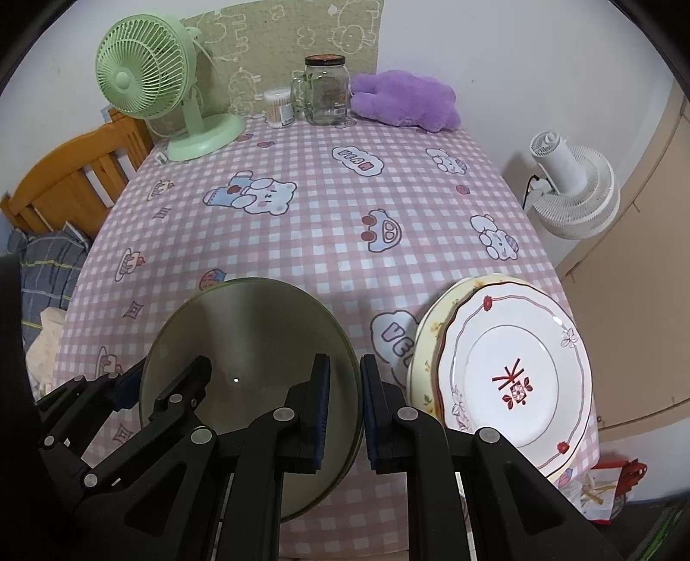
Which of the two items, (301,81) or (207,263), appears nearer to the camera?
(207,263)

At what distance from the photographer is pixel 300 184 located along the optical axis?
1.110 ft

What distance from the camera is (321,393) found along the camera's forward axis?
0.300ft

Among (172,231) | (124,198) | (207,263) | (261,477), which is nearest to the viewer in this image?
(261,477)

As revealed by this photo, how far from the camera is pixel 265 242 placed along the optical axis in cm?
28.8

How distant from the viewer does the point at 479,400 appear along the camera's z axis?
18.6 cm

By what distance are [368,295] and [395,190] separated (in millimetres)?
173

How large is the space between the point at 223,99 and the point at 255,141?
0.641ft

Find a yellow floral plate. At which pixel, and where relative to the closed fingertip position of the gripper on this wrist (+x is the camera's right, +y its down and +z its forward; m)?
(424, 345), offset (0.061, 0.001, 0.064)

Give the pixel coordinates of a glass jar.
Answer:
[325, 89]

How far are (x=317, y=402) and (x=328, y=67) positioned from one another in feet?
1.610

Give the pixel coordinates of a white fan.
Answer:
(569, 189)

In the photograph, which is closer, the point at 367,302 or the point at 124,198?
the point at 367,302

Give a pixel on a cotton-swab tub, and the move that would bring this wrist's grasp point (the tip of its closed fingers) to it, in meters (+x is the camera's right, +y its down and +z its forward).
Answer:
[279, 108], offset (-0.119, -0.384, 0.266)

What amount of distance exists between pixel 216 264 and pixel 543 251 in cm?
43.5

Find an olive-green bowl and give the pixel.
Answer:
[259,328]

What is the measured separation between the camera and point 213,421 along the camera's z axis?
0.477ft

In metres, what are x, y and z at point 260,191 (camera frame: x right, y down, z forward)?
(-0.113, -0.143, 0.333)

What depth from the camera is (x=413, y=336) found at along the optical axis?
0.240 m

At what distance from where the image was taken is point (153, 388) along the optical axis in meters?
0.118

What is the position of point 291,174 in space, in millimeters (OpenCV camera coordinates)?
(-74, -173, 350)

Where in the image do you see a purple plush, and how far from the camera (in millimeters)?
(405,101), 398 millimeters

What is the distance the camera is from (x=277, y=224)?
302 millimetres
